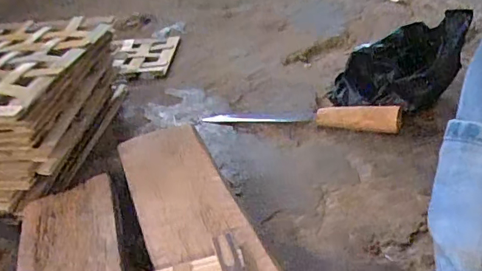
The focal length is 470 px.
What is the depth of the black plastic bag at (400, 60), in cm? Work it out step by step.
Opposite edges: (327, 93), (463, 45)
Real size ≈ 24.1 cm
Apparent size = √((463 - 327)² + (93 - 45)²) = 144 px
Distance from the camera = focal length × real size / apparent size = 470 × 24.1 / 144 = 78.7 cm
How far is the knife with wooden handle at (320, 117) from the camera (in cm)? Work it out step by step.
Opposite edges: (201, 120), (401, 120)
Real size ≈ 33.4 cm
Apparent size = 401 - 201 = 200 px
Distance from the camera = focal length × real size / apparent size = 470 × 33.4 / 200 = 78.5 cm
